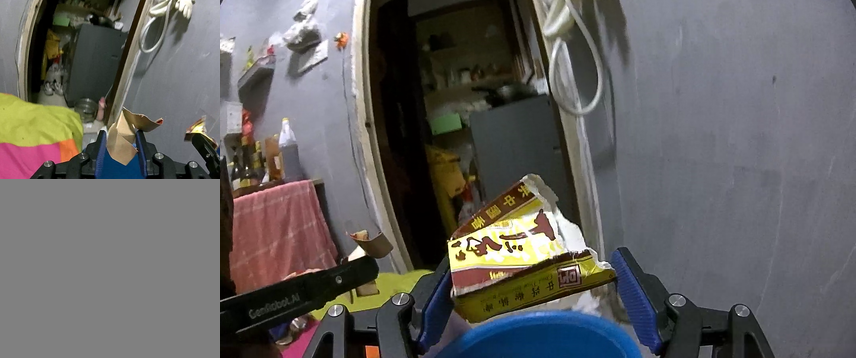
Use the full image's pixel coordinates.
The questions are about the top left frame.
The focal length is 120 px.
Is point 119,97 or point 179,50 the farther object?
point 119,97

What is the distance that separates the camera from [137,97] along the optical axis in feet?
2.907

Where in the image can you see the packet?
[195, 128]

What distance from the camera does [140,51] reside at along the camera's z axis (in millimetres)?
767

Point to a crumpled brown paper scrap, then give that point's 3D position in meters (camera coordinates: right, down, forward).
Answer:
[119,139], at (0.009, 0.047, 0.104)

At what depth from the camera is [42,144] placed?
0.154 m

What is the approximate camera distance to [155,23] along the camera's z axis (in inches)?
26.24

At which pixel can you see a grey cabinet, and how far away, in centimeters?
(96, 61), 106.7 centimeters

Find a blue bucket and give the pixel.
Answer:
(119,177)

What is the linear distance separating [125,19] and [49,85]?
1245 millimetres

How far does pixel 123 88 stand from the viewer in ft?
2.822

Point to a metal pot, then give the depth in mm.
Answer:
(86, 107), 1045 mm

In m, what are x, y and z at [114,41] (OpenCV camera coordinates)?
(0.035, -0.465, 1.054)

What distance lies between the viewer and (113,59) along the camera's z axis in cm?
113.2

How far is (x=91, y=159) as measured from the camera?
2.86 inches

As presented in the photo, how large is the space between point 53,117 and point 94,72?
910 mm

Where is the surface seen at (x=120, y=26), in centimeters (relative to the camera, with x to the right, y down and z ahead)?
(10.7, -75.7, 126.0)

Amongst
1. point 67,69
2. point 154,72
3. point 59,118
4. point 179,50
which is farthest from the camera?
point 67,69

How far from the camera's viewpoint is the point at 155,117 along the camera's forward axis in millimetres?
690

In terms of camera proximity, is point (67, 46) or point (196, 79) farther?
point (67, 46)

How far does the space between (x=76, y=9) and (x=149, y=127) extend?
1.991 m

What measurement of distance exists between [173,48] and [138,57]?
0.256 metres

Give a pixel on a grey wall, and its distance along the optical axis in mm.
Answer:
[205,71], 419 mm
